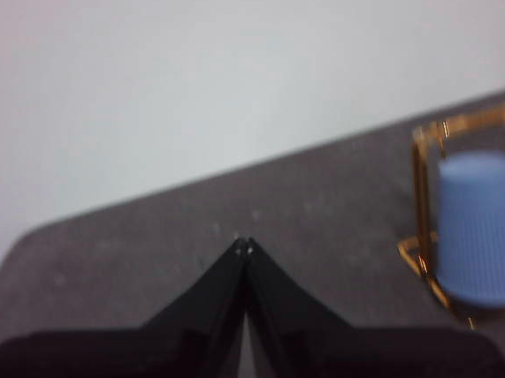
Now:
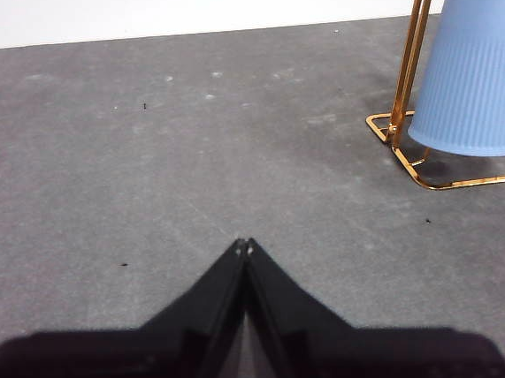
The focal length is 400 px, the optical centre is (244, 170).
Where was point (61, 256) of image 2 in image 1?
out of view
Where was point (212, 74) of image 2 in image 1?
[253, 215]
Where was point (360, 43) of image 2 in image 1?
[379, 158]
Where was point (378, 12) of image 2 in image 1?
[390, 120]
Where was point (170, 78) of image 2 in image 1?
[216, 226]
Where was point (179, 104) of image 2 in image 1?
hidden
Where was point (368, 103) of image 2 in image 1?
[397, 229]
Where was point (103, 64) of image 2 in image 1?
[158, 221]
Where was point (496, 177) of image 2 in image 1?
out of view
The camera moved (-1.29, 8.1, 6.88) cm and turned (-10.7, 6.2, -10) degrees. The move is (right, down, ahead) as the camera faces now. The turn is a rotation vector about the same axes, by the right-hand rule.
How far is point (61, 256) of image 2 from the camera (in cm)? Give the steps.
In image 1: out of view, so can't triangulate
Estimated depth: about 27.7 cm
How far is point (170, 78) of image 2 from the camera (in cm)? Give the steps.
In image 1: (216, 226)
Lens distortion: small
Corrected for the turn = (216, 226) rotated by (10.7, -6.2, 10) degrees = (170, 142)
Shift in y = 142 - 78 = 64 px
Pixels from centre = 142 - 170 = -28 px
Depth = (focal length * move down - pixels from centre * move ahead) / shift = (400 * 8.1 - (-28) * 6.88) / 64 = (3240 - (-192.64)) / 64 = 3432.64 / 64 = 53.6 cm
